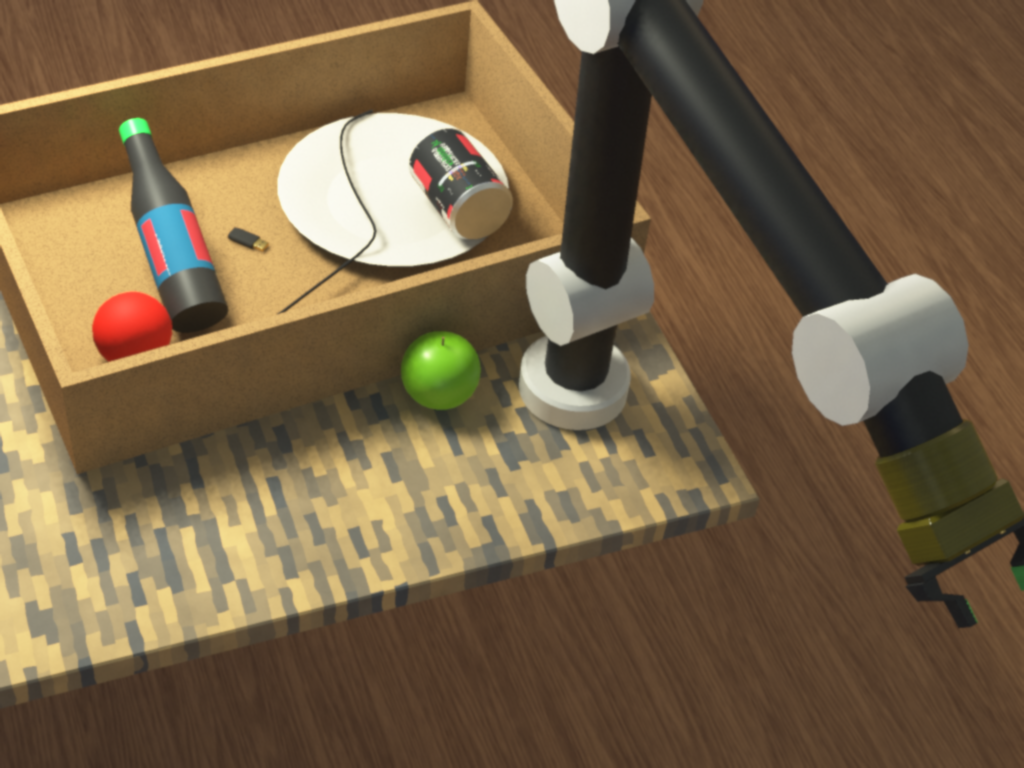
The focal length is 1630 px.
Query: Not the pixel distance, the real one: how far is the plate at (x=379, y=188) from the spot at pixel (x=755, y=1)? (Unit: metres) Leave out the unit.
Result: 1.72
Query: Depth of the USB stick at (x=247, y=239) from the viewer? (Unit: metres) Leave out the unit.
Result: 1.73
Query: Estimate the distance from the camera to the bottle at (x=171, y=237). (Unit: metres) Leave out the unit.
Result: 1.62
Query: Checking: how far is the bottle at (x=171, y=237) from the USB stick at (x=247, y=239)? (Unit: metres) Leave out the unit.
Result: 0.13
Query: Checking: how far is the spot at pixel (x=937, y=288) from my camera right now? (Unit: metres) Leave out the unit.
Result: 1.15
